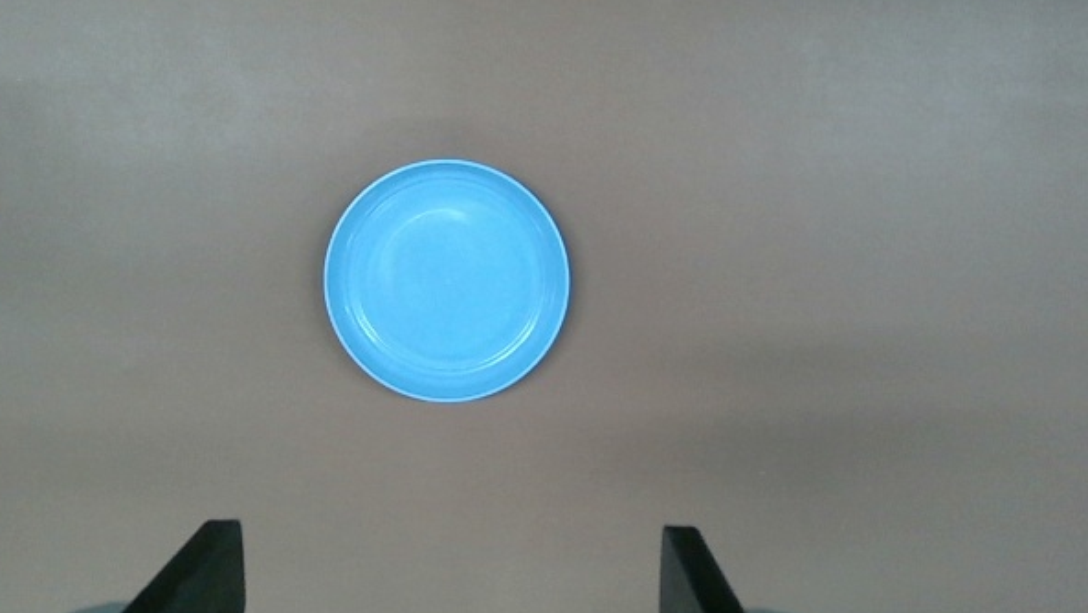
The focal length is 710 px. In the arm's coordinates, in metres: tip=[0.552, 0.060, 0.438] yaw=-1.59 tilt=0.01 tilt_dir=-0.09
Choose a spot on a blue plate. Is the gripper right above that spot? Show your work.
Blue plate: at (446, 259)
Going straight down, the gripper lands at: (487, 294)
Gap right in the image ≈ -0.034 m
Gap up in the image ≈ 0.030 m
Image right, in the arm's axes = (cos(yaw), sin(yaw)) = (cos(-1.59), sin(-1.59)) = (-0.019, -1.000)
Image up, in the arm's axes = (-sin(yaw), cos(yaw)) = (1.000, -0.019)
Move = gap right · image right + gap up · image up = -0.034 · (-0.019, -1.000) + 0.030 · (1.000, -0.019) = (0.031, 0.033) m
New position = tip + move = (0.552, 0.060) + (0.031, 0.033) = (0.583, 0.093) m
Length of the move = √(0.031² + 0.033²) = 0.045 m
Lined up (within 0.02 m)? 0.045 ≥ 0.02, so no
